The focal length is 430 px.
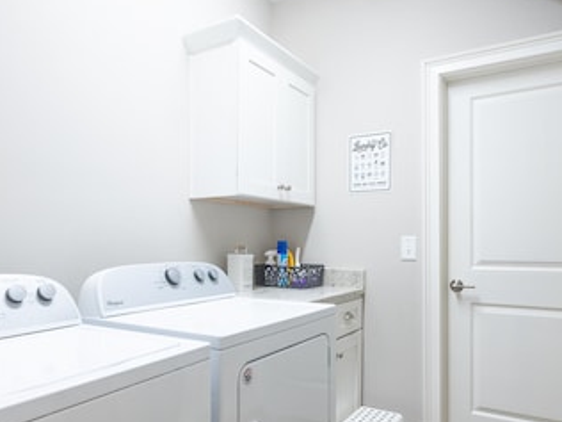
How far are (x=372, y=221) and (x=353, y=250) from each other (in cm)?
20

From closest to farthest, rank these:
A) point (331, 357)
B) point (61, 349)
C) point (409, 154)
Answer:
point (61, 349) < point (331, 357) < point (409, 154)

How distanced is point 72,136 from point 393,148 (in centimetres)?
163

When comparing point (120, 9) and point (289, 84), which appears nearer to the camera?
point (120, 9)

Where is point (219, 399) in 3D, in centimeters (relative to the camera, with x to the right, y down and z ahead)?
(-16, 49, 108)

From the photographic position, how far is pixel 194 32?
7.01 ft

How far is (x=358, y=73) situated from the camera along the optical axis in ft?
8.48

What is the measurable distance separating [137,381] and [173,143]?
1.42 meters

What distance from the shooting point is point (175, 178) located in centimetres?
209

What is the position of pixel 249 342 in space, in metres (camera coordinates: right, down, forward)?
(-0.09, 0.38, 1.19)

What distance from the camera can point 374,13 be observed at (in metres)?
2.56

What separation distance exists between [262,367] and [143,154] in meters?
1.14

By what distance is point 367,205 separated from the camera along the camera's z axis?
249 centimetres

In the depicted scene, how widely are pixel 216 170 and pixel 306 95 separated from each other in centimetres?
84

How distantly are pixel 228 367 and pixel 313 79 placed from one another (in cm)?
199

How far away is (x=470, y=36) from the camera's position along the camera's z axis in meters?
2.29

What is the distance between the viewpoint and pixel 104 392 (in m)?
0.80

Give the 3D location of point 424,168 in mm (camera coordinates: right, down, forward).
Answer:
(758, -216, 2316)

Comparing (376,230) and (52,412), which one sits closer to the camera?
(52,412)

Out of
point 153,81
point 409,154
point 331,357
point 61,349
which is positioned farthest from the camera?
point 409,154

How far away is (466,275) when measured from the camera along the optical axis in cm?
228

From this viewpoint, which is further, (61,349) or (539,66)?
(539,66)

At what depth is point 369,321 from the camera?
7.94 feet
